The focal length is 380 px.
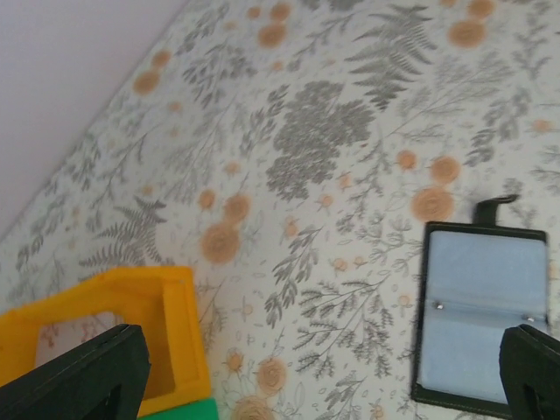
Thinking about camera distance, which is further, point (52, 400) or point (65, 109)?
point (65, 109)

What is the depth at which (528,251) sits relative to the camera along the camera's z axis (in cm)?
31.0

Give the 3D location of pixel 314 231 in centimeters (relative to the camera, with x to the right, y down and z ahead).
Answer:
(3.6, 2.2, 38.2)

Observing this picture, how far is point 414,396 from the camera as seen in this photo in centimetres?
30.3

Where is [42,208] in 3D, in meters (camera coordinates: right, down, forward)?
(-0.294, -0.002, 0.499)

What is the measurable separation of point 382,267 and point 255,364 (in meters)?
0.148

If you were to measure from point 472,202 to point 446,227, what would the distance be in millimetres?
36

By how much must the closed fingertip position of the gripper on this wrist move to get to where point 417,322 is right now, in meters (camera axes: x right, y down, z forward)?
(0.110, 0.065, 0.228)

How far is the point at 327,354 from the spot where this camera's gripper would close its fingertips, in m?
0.262

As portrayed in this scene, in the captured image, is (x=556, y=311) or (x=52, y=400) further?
(x=556, y=311)

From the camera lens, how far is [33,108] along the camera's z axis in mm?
466

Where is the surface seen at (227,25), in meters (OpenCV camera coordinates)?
(-0.071, -0.251, 0.523)

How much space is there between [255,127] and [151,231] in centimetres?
16.6

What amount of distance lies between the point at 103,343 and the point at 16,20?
0.463m

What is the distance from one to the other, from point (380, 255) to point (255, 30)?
1.130 feet

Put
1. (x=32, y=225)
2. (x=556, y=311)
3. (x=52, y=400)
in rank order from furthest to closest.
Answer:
(x=32, y=225) → (x=556, y=311) → (x=52, y=400)

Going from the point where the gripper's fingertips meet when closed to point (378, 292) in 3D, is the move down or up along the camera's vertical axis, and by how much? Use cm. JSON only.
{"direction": "down", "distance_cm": 4.2}

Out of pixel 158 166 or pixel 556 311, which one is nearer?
pixel 556 311

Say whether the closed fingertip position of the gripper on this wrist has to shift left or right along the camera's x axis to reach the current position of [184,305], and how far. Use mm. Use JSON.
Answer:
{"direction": "left", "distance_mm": 98}

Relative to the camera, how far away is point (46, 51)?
17.72 inches

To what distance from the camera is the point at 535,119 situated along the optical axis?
35.3 cm

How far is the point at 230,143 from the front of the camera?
0.451m

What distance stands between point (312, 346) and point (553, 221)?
9.67 inches

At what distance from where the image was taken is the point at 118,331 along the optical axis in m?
0.089

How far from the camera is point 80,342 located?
1.205 feet

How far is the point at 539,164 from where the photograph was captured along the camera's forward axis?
1.105 feet

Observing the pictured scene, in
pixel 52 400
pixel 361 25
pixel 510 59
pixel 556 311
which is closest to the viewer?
pixel 52 400
